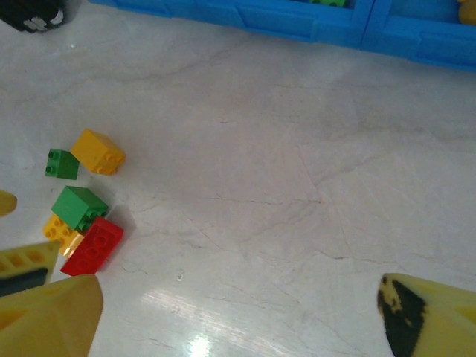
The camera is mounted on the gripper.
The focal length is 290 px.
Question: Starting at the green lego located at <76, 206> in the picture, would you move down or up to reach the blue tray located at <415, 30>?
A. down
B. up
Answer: B. up

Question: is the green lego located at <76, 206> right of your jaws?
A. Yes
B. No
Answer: B. No

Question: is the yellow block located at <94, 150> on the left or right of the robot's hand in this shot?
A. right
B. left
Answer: B. left

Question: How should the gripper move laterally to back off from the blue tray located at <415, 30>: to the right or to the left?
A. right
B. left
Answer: B. left

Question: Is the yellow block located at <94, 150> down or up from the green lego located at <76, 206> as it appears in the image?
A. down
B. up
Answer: B. up

